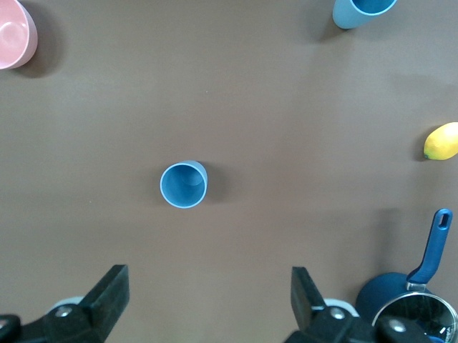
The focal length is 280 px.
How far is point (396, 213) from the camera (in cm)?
57.7
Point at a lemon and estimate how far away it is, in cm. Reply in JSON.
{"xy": [442, 141], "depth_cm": 50.6}
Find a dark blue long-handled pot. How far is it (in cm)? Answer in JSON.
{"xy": [408, 300], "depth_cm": 52.2}
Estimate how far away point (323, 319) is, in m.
0.101
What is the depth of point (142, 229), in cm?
59.2
